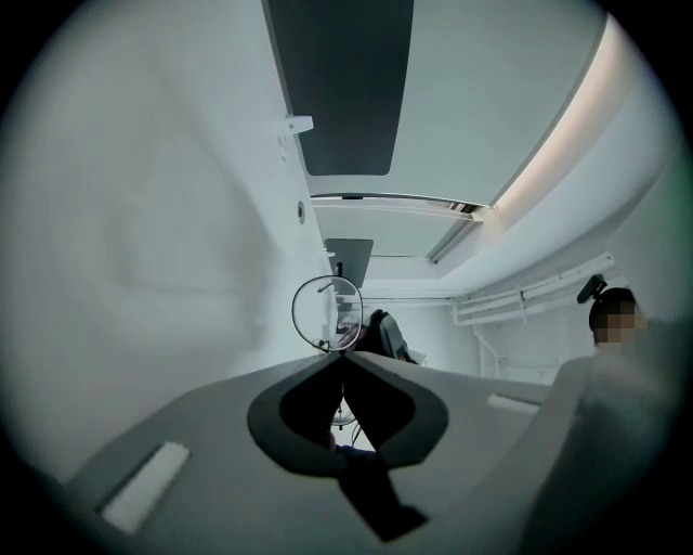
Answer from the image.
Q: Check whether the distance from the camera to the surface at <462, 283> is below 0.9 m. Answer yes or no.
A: no
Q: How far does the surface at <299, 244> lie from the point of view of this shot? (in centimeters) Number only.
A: 45.0
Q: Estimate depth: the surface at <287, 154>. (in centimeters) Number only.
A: 30.4
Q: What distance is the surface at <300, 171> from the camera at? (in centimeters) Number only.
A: 40.3
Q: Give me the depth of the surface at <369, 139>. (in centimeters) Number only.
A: 32.1
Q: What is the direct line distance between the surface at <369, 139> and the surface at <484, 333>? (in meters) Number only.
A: 2.550
